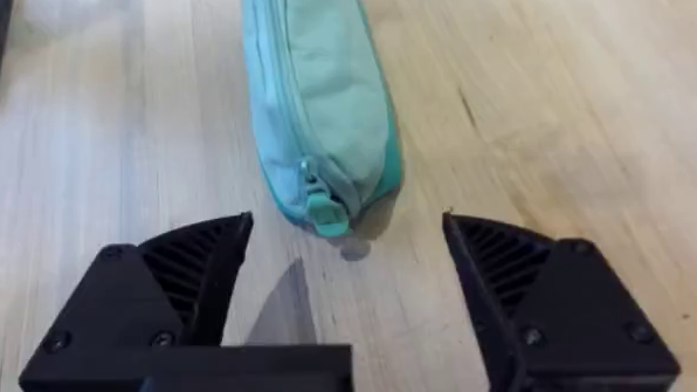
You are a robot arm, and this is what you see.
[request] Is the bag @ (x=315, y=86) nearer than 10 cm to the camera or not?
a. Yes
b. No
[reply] b
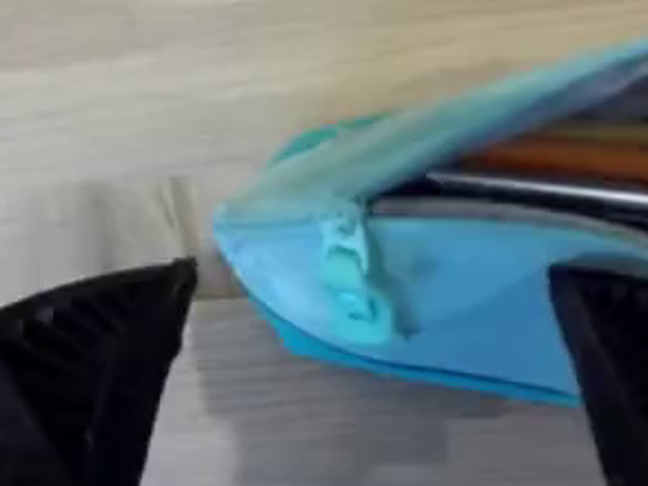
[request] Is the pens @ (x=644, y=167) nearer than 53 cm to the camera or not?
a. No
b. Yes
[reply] b
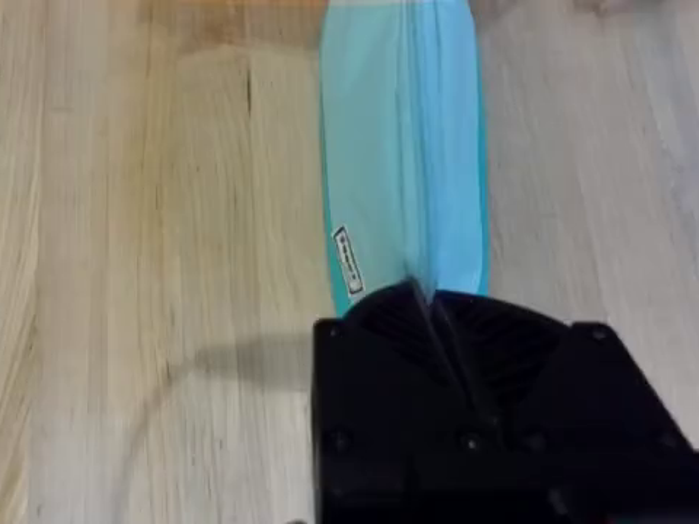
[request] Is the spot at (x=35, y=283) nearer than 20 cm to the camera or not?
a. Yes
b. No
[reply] b
